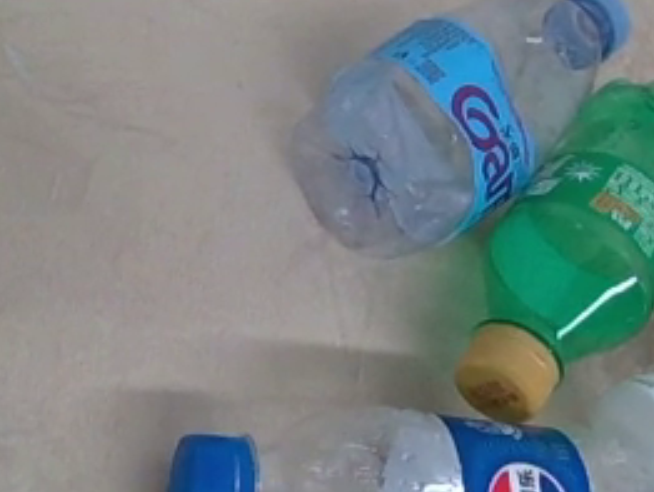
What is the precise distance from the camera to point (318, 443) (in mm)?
269

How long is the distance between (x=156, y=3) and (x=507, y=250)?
0.489 ft

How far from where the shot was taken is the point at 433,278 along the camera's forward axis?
14.00 inches

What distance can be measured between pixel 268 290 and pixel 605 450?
0.116 meters

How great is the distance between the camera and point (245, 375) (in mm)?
306

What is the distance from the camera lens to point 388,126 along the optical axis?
30.8 centimetres

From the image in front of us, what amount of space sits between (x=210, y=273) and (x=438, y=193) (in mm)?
77

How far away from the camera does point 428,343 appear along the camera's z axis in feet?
1.133

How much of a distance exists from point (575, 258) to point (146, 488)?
0.155 m

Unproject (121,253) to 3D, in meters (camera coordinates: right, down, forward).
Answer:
(-0.064, 0.002, 0.300)

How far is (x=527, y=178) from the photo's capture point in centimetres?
34.9

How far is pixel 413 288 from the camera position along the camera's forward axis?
0.351 m

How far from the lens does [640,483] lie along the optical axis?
29.0 cm

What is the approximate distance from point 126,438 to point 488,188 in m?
0.142

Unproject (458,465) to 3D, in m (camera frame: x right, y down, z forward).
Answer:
(0.036, 0.060, 0.268)

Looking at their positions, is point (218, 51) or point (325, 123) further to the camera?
point (218, 51)

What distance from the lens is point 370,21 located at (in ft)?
1.265

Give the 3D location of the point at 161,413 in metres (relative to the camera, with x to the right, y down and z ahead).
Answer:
(-0.049, 0.049, 0.288)
